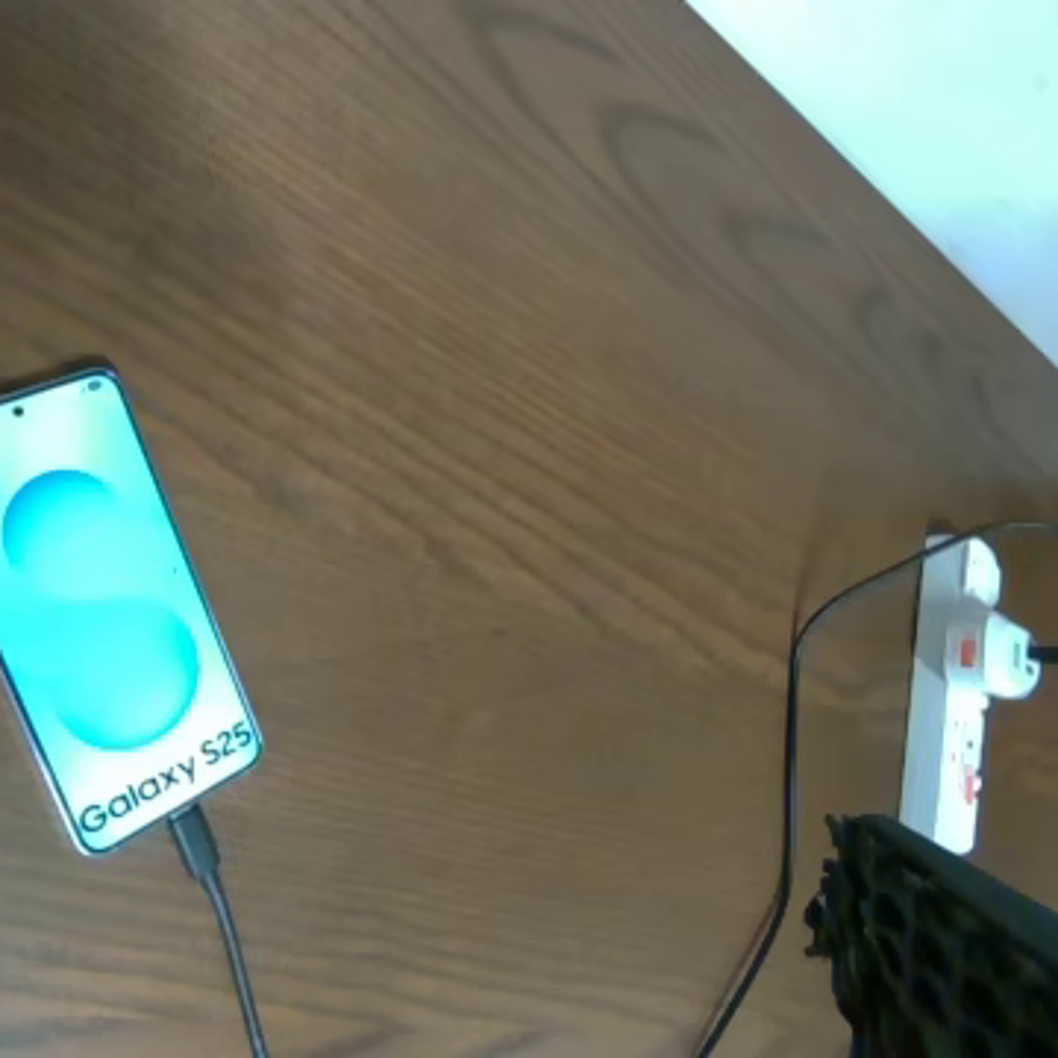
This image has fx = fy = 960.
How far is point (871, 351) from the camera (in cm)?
62.0
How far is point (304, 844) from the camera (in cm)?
35.5
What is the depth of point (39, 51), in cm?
31.2
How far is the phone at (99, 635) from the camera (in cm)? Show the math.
Real size ≈ 14.3 cm
Opposite edges: (5, 397), (170, 813)
Size in the image = √((170 − 5)² + (813 − 397)²) = 448 px
Distance = focal length × real size / size in the image = 960 × 14.3 / 448 = 30.6 cm
